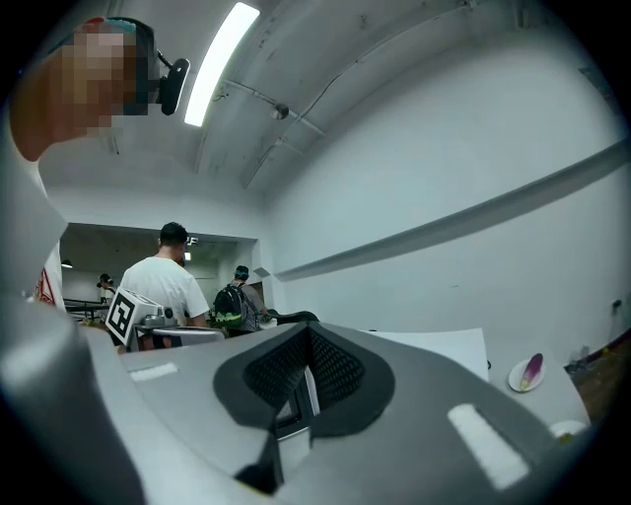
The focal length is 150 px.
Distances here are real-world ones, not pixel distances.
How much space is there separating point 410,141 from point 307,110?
1.133 m

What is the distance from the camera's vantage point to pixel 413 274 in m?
1.079

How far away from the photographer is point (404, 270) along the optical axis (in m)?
1.135

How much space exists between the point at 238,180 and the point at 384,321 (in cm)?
310.0

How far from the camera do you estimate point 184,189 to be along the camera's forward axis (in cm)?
176.4

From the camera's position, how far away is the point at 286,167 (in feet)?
7.354

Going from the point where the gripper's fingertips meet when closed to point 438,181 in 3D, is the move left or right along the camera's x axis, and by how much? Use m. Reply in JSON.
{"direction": "right", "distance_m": 0.894}

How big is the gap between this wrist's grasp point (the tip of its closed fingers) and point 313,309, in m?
1.964

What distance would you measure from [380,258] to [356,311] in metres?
0.598

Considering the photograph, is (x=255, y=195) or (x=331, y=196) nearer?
(x=331, y=196)

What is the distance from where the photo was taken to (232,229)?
2219 millimetres

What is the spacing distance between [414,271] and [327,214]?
102.9 centimetres

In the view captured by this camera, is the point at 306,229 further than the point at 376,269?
Yes

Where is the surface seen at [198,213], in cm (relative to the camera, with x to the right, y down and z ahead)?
(-174.6, -54.2, 188.3)

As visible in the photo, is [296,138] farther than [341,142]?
Yes

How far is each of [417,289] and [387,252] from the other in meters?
0.401

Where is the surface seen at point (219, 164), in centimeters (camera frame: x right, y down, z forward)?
(-160.2, -143.8, 205.7)

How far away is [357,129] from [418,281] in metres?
1.628

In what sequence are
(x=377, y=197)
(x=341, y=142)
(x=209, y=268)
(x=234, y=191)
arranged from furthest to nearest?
(x=209, y=268)
(x=234, y=191)
(x=341, y=142)
(x=377, y=197)

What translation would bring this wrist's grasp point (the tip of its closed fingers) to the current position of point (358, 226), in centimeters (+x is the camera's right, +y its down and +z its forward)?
(41.2, -26.6, 122.4)

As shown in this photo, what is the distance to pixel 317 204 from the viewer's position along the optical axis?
5.679 feet

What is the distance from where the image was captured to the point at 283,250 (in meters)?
2.234

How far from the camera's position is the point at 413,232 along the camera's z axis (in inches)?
43.00

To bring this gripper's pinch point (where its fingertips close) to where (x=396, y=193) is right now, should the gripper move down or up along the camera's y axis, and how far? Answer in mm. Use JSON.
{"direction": "up", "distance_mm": 502}

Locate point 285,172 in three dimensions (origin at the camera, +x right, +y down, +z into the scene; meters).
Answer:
(-0.485, -1.297, 2.306)

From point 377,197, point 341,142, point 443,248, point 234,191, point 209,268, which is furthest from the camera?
point 209,268

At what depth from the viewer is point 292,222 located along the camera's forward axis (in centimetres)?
209.2
